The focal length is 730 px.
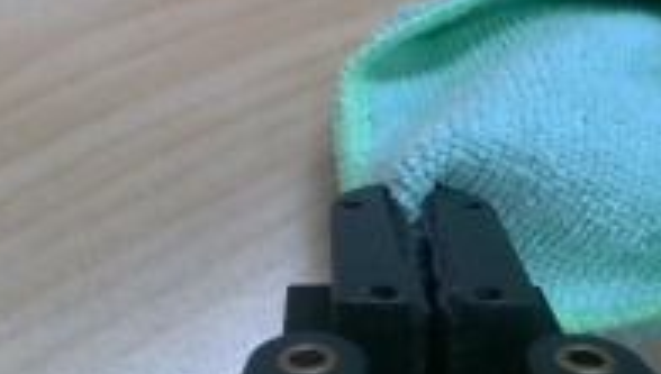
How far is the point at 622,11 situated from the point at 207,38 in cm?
9.1

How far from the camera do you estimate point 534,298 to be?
0.268 ft

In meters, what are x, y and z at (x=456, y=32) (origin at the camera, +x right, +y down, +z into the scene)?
(0.025, -0.031, 0.150)

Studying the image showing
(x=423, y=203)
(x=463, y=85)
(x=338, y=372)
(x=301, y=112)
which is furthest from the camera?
(x=301, y=112)

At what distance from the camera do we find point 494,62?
0.142 metres

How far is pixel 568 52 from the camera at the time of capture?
13.8 cm

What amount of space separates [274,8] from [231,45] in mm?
17

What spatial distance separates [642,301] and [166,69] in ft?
0.361

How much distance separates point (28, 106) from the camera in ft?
0.509

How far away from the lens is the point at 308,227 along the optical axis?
0.487 ft

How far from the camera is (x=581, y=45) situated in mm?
139

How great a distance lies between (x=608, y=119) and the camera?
125 mm

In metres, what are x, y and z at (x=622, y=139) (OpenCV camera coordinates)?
(0.049, -0.008, 0.122)

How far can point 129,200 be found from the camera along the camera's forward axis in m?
0.146

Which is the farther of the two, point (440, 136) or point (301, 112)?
point (301, 112)

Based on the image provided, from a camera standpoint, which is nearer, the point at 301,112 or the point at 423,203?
the point at 423,203

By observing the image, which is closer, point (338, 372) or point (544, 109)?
point (338, 372)

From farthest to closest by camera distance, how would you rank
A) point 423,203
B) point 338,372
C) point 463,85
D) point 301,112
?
point 301,112
point 463,85
point 423,203
point 338,372

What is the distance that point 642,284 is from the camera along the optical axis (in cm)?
11.6

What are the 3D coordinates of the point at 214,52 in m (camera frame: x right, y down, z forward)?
(-0.026, -0.030, 0.172)

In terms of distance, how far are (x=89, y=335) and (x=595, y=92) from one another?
0.325 ft

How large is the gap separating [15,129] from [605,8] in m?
0.122
